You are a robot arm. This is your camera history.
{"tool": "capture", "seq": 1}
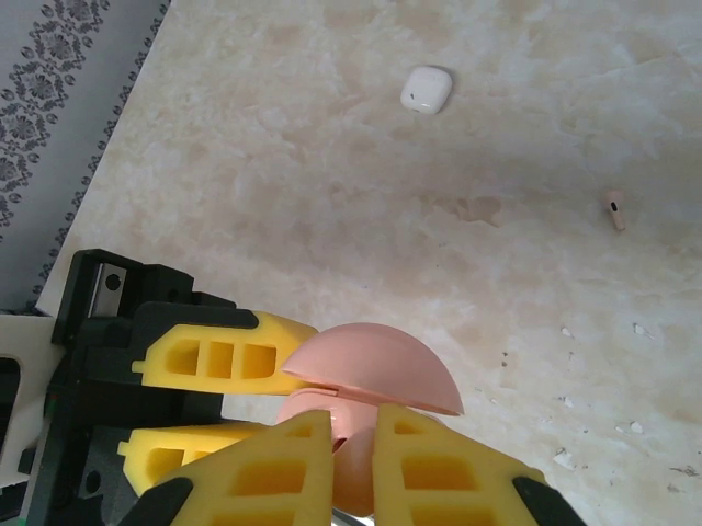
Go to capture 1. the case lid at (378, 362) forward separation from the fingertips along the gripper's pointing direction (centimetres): 1.4
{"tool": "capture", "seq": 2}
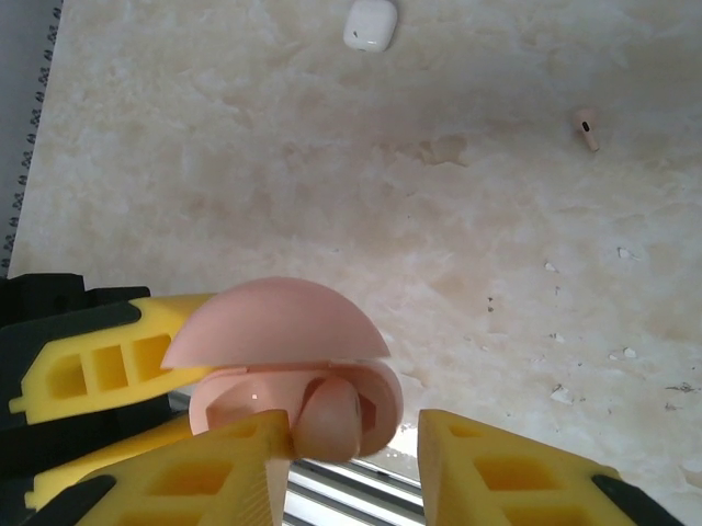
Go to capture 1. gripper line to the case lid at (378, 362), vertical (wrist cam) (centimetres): up 0.8
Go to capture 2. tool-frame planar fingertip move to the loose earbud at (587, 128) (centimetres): right 17.7, up 2.7
